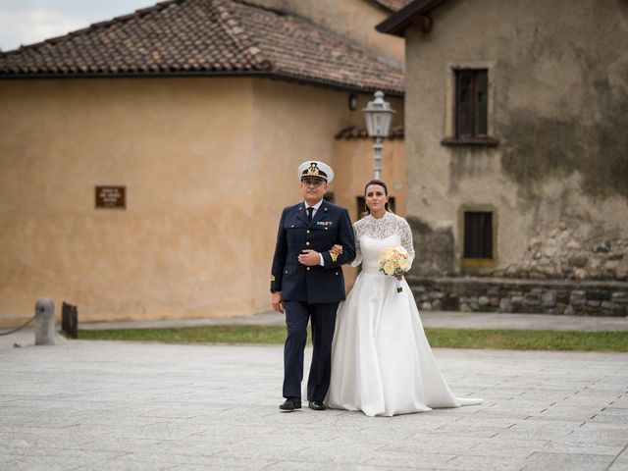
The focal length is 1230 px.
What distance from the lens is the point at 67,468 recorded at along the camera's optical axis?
297 inches

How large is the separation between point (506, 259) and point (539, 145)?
2.30 metres

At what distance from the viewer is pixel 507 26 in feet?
78.4

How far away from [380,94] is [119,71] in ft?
18.7

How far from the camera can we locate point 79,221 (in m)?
25.8

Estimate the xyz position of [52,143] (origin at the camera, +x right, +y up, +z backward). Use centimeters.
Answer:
(-554, 194, -2594)

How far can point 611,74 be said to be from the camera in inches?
914

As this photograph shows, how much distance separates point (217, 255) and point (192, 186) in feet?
4.98

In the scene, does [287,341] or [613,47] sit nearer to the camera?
[287,341]

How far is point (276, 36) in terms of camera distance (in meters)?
27.5

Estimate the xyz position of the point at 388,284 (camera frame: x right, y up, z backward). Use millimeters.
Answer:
(637, -418, -10531)

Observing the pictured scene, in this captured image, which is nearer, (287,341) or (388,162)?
(287,341)

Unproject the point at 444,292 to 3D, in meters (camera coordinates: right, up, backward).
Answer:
(2.60, -1.14, -24.36)

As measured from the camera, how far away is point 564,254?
23.6 meters

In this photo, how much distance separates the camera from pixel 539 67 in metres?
23.6

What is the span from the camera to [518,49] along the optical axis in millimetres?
23828

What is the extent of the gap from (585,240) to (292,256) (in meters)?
14.1

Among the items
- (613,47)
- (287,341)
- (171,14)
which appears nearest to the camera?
(287,341)

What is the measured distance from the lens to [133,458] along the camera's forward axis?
7.87 meters

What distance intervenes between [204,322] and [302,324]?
45.5 ft

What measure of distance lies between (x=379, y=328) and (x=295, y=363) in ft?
2.53

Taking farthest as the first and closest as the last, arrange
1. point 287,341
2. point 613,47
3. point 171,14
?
point 171,14 > point 613,47 > point 287,341
